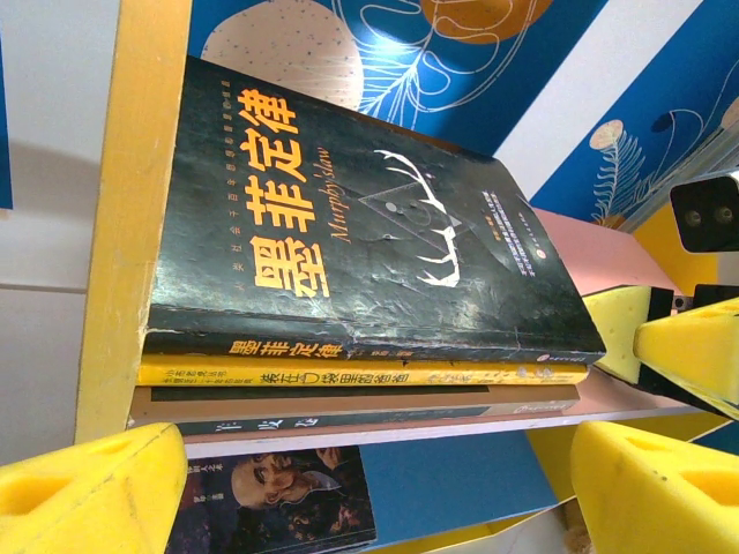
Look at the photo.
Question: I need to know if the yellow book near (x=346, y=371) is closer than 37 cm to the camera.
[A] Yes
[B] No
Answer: [A] Yes

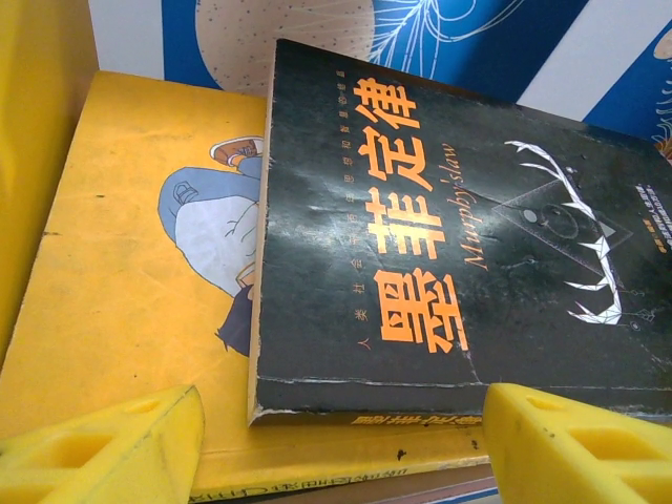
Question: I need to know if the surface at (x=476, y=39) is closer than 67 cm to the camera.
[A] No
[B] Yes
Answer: [B] Yes

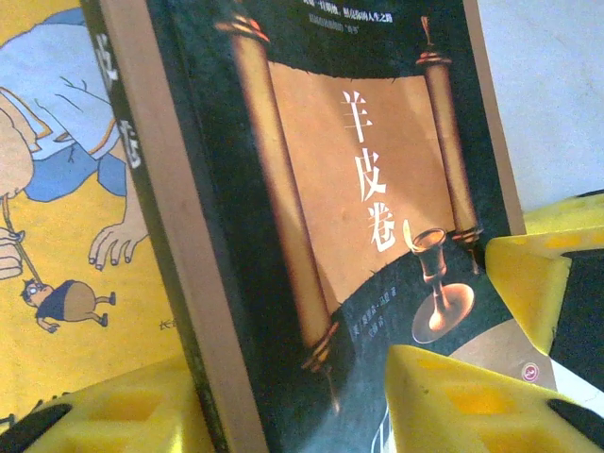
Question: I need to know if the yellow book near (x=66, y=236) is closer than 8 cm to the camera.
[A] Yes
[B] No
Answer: [B] No

